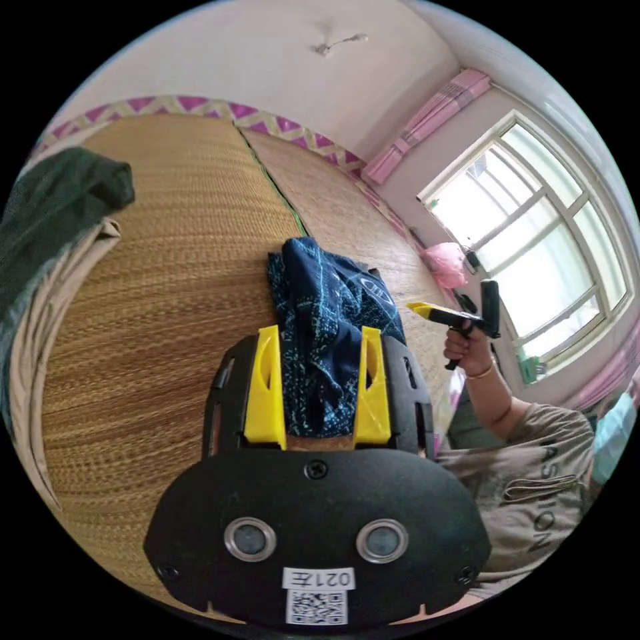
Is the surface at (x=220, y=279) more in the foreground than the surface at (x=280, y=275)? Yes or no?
Yes
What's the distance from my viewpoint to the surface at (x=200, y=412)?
Approximately 14.3 cm
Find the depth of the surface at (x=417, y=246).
Approximately 120.5 cm
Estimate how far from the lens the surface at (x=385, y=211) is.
Approximately 122.4 cm
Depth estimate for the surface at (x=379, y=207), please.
Approximately 117.9 cm
